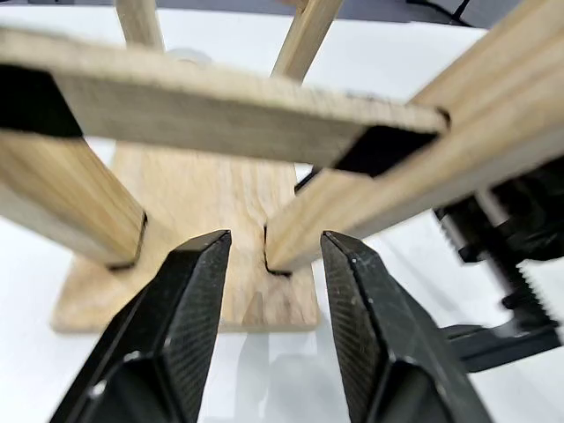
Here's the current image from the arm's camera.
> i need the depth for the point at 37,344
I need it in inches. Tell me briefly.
The camera is separated from the point at 37,344 by 5.4 in.
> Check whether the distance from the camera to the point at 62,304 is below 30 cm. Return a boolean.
true
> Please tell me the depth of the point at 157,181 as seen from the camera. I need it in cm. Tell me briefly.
Looking through the camera, the point at 157,181 is about 19.9 cm away.
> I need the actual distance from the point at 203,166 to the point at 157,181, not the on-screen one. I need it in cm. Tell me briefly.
As the crow flies, the point at 203,166 to the point at 157,181 is 3.6 cm.
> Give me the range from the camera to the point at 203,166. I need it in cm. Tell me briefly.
From the viewpoint of this photo, the point at 203,166 is 21.3 cm away.
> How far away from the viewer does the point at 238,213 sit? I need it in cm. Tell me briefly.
The distance from the camera to the point at 238,213 is 19.8 cm.
